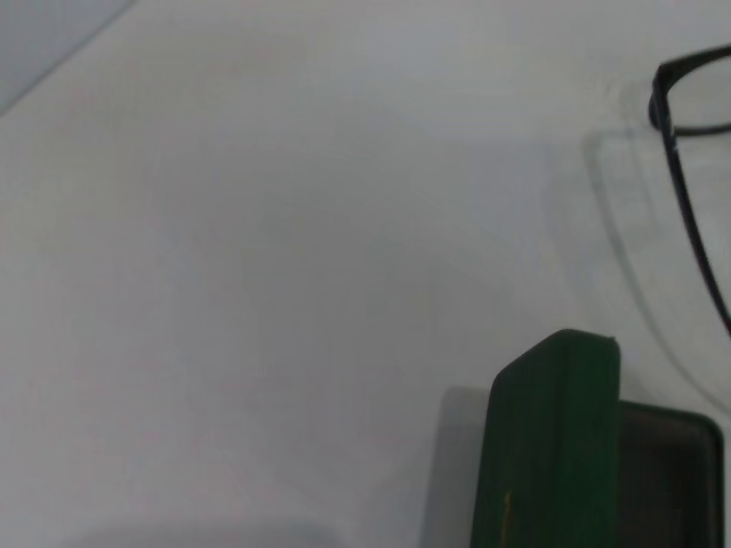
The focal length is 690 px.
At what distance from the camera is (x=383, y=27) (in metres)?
0.514

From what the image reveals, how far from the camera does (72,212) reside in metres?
0.463

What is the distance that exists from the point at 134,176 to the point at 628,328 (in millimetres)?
330

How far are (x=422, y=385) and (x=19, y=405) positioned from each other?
0.234 m

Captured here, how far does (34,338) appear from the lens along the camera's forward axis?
0.427m

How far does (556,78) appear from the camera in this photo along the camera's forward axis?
19.02 inches

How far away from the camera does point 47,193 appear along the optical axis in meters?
0.471

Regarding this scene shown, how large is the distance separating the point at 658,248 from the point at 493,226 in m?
0.100

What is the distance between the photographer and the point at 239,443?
0.391 meters

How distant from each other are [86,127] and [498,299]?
30.9 cm

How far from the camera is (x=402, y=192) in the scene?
1.481 ft

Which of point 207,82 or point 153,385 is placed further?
point 207,82

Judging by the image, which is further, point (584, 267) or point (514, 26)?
point (514, 26)

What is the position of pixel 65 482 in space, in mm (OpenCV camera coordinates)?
(-162, 114, 389)

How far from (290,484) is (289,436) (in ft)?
0.085

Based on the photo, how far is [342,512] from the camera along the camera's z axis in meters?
0.375

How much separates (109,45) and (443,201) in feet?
0.930

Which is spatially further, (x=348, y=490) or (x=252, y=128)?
(x=252, y=128)

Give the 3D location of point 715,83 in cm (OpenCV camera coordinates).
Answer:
(24.5, -13.2, 48.1)

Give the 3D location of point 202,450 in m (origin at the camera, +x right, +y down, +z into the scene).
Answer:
(-0.087, 0.097, 0.391)

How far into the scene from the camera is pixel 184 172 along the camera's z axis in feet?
1.539
